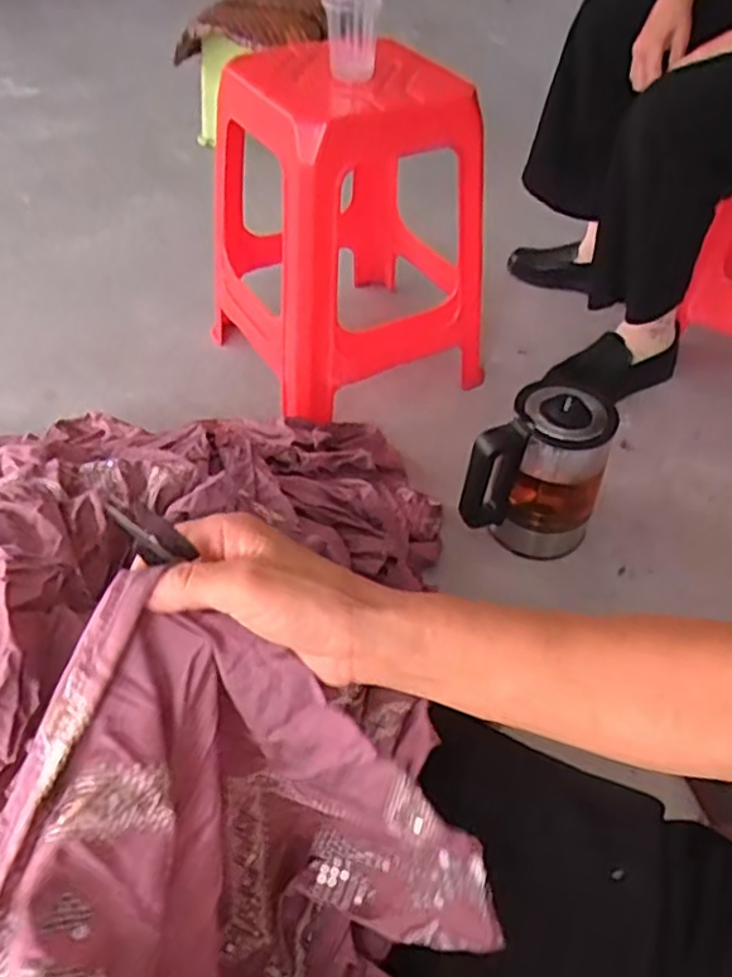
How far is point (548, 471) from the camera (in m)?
0.89
